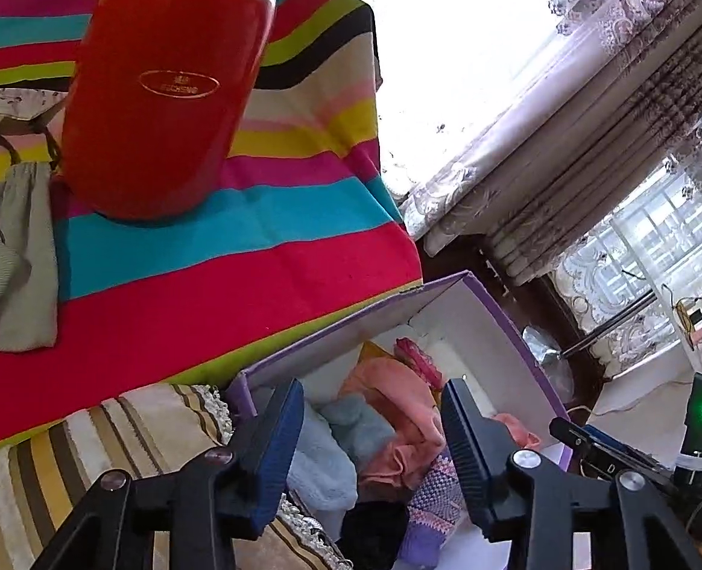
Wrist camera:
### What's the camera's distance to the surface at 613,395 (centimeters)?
~155.5cm

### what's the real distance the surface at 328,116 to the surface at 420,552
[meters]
~0.479m

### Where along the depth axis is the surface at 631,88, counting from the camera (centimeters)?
~104.2cm

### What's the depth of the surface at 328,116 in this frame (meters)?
~0.417m

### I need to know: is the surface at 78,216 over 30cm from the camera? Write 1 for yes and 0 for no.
0

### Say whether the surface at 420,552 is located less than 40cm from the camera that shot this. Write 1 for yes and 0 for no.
1

